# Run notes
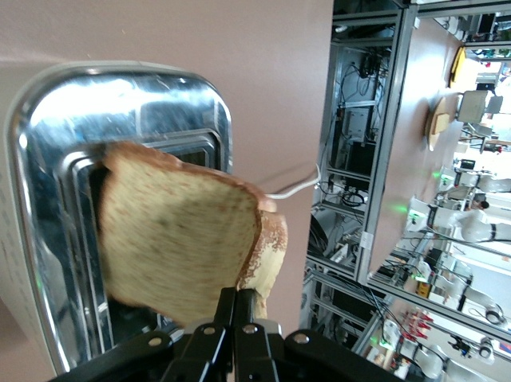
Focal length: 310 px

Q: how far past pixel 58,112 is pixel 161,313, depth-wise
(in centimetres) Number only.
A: 4.6
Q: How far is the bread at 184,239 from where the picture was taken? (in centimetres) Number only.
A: 18.1
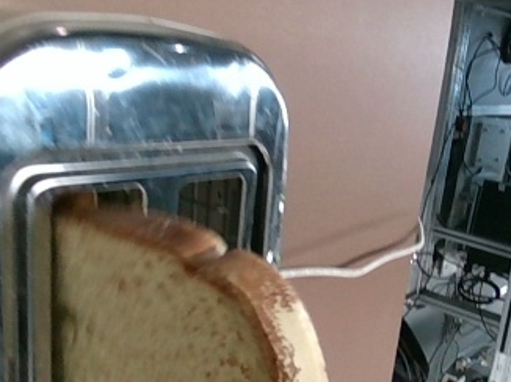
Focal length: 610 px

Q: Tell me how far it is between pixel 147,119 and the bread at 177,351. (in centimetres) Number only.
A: 8.3
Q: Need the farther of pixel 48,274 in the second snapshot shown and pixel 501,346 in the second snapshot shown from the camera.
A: pixel 501,346 in the second snapshot shown
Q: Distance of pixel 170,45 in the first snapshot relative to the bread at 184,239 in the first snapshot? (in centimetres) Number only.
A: 30.9
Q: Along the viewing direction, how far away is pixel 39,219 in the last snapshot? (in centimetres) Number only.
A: 20.3
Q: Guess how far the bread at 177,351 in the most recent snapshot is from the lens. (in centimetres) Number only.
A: 18.6
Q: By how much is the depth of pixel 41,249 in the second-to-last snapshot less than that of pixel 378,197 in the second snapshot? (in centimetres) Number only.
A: 54.1
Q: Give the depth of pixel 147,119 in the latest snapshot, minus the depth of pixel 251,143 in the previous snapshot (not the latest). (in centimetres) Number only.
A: -34.1
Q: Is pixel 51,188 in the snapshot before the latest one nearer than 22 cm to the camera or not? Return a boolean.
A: true
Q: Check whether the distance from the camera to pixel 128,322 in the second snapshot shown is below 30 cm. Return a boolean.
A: true
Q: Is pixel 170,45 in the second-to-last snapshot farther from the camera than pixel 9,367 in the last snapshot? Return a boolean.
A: true
